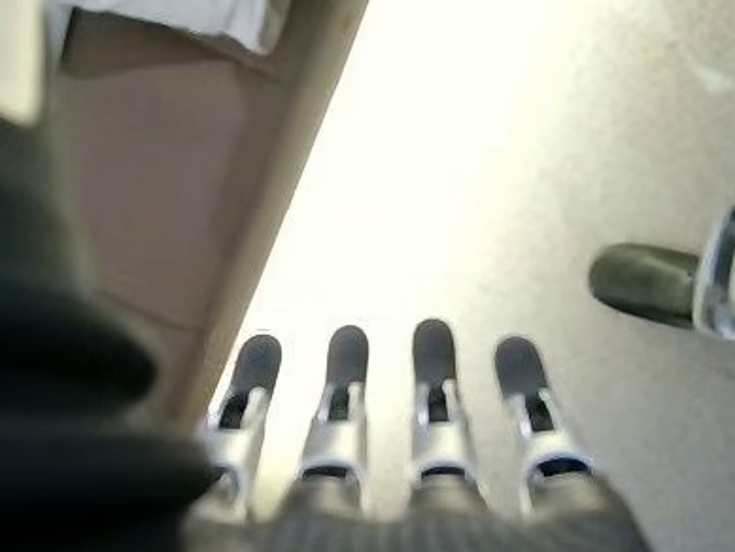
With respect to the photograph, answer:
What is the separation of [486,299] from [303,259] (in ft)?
0.586

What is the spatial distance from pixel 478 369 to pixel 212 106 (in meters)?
0.312

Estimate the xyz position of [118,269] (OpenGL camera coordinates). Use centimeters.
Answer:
(-18.1, 0.5, -44.9)

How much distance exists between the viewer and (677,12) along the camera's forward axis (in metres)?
0.466

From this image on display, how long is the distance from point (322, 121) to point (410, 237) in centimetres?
16.1

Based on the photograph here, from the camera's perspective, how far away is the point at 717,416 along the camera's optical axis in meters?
0.474

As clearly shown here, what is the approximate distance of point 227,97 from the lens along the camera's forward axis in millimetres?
414

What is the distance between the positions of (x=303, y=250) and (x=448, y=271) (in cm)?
14.1

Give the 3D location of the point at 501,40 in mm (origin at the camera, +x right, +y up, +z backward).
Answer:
(118, 207, -513)

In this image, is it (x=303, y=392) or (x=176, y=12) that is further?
(x=303, y=392)

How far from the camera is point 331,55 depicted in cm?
40.6

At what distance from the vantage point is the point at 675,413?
1.589 feet

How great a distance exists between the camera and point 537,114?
50.8cm

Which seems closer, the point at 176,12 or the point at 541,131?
the point at 176,12

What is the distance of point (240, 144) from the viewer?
41.8 cm

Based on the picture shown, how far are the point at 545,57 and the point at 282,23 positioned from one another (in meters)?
0.238

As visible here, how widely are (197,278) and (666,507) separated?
1.382 feet

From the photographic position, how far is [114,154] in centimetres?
44.1

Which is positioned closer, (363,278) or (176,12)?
(176,12)

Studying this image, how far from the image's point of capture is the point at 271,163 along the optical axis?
0.421 meters

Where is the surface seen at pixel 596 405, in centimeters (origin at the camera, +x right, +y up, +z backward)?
(19.7, -11.1, -50.5)
